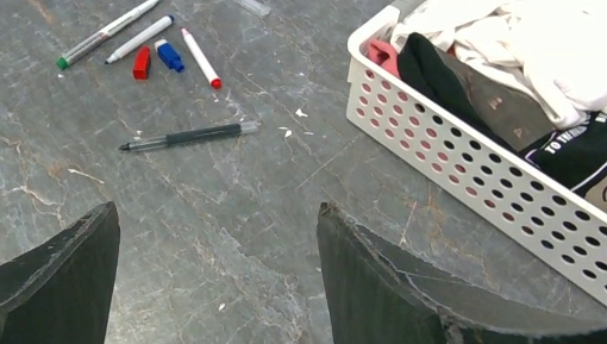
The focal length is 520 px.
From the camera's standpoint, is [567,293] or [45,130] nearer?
[567,293]

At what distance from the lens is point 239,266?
0.37 m

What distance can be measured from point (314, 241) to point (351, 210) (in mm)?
40

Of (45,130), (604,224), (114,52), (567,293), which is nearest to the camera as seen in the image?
(604,224)

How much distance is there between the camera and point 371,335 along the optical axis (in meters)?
0.10

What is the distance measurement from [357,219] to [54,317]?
1.075 feet

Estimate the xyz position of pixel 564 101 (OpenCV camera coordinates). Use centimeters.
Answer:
(17.1, -4.7, 37.0)

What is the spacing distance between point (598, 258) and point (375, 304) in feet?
1.03

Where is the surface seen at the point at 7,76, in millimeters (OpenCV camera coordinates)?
(-279, -90, 446)

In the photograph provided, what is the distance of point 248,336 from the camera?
348mm

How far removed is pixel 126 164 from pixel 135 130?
3.6 centimetres

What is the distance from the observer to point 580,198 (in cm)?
33.5

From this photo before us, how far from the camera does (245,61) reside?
48.2 cm

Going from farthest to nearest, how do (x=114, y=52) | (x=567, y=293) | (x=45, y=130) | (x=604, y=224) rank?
(x=114, y=52) → (x=45, y=130) → (x=567, y=293) → (x=604, y=224)

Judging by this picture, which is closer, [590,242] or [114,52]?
[590,242]

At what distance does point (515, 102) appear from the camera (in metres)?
0.37

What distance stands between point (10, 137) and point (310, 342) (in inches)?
11.78

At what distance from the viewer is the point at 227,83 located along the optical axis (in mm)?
466

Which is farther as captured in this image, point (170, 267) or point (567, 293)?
point (567, 293)

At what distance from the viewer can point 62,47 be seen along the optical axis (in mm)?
472

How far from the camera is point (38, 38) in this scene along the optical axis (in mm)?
476

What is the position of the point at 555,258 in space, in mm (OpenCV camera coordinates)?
(172, 60, 389)

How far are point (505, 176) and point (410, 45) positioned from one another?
108mm
